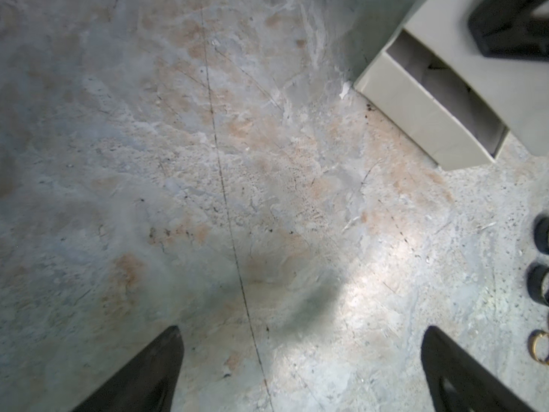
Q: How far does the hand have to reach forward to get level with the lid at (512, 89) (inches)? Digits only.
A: 1.4
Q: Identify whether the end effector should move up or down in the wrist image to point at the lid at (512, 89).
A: up
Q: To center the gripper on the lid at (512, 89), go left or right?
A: right
